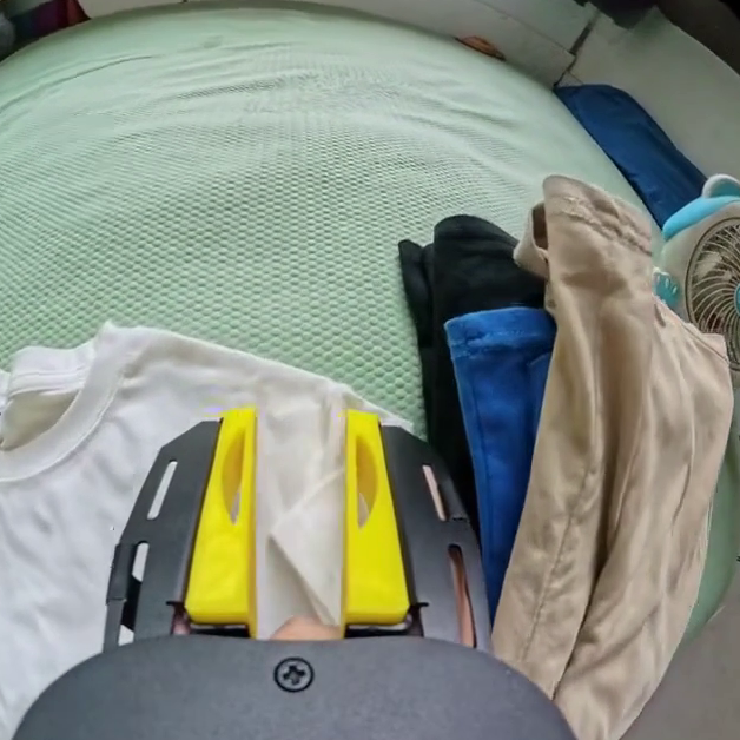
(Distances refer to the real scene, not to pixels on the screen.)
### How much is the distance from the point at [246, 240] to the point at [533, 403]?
Roughly 9.3 inches.

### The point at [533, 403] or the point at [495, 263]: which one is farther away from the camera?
The farther one is the point at [495, 263].

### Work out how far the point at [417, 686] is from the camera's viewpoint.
It's 1.5 inches away.

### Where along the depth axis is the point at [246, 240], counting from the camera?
Depth: 9.8 inches.

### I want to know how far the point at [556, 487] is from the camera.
4.5 inches.

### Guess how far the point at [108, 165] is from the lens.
9.6 inches.

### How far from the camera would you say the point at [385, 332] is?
9.8 inches or so.

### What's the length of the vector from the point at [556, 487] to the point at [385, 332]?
Roughly 6.5 inches.

